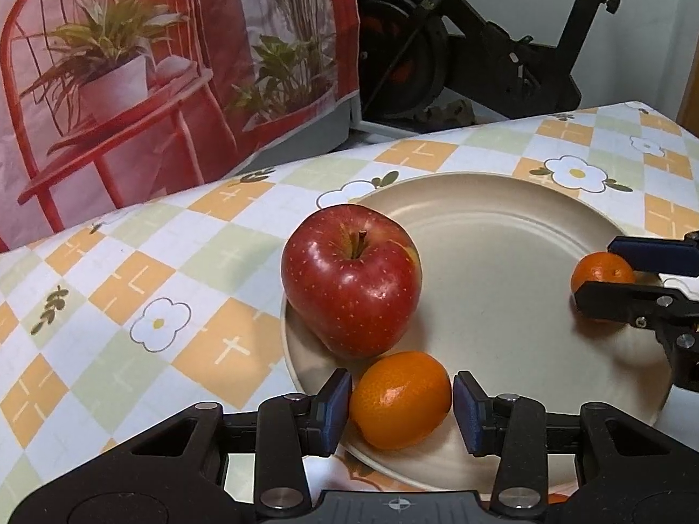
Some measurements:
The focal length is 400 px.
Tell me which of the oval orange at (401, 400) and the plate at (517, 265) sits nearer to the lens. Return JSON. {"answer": "oval orange"}
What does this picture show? Black robot grippers reach toward fruit on a cream plate set on a checked, floral tablecloth.
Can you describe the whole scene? A table covered with a cloth of white, orange and green checks and flowers holds a cream plate with a red apple and orange citrus fruits. One black gripper reaches in from the bottom and another from the right, each with its fingers around an orange fruit. Behind the table are a fabric printed with potted plants and a red chair, and a black machine that looks like an exercise bike.
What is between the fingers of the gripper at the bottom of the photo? An orange citrus fruit
